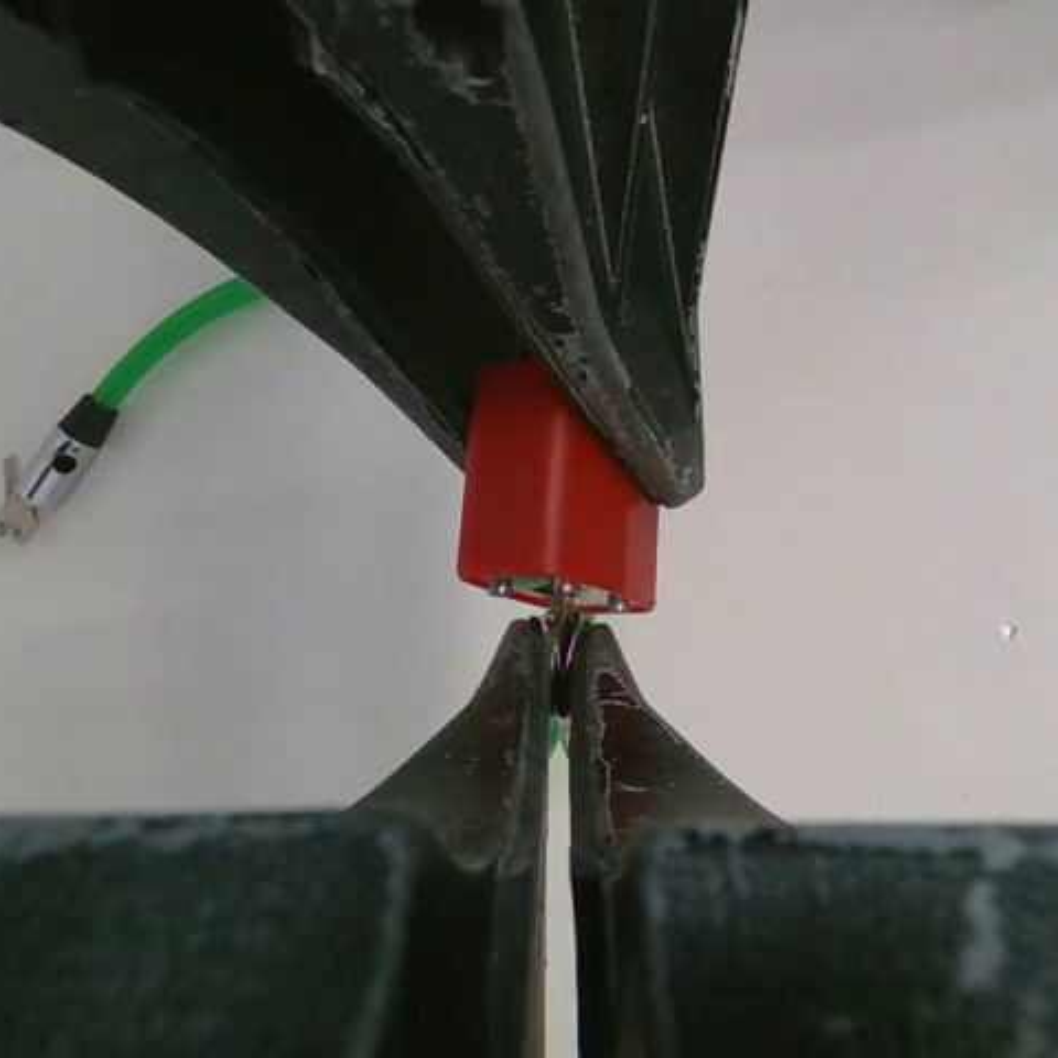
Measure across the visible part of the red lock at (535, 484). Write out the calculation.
Actual size ≈ 2.5 cm
Edges: (466, 480), (640, 492)
Apparent size = √((640 - 466)² + (492 - 480)²) = 174 px
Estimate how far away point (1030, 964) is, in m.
0.031
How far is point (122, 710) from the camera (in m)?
0.433
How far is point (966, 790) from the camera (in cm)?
31.3
